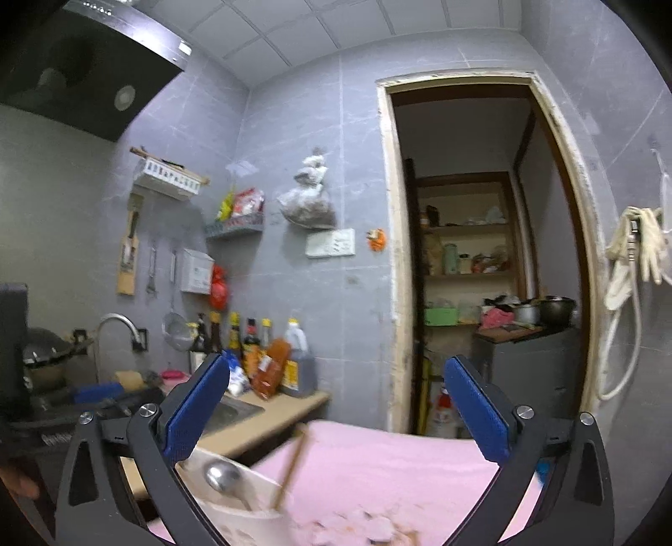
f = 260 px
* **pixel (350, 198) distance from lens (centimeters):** 86
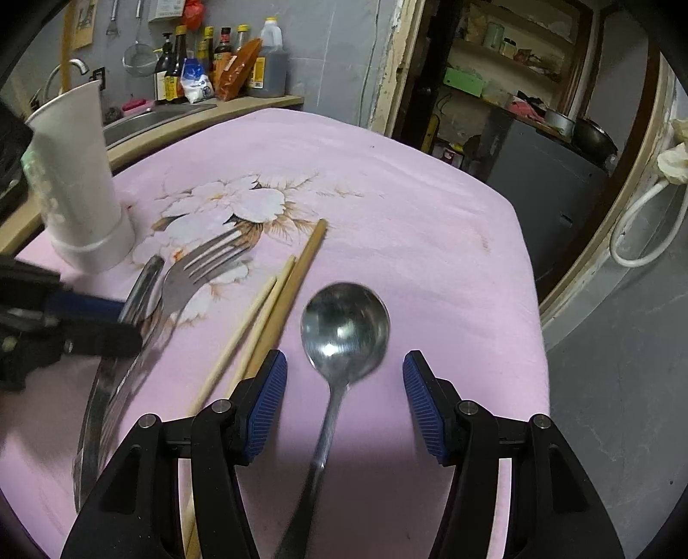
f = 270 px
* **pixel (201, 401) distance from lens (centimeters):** 10
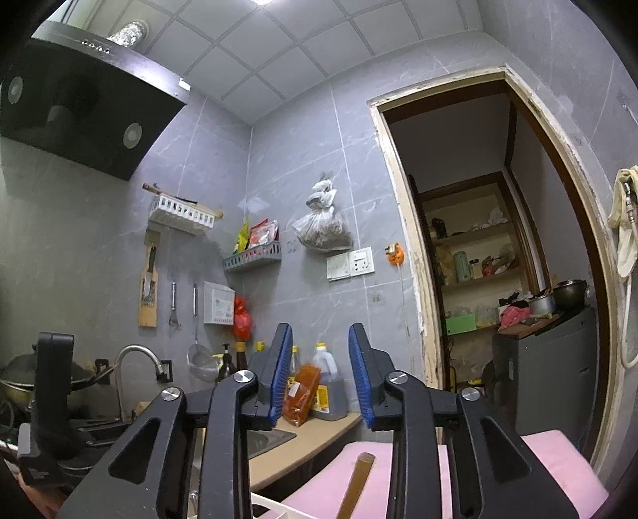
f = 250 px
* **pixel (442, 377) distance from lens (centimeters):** 64
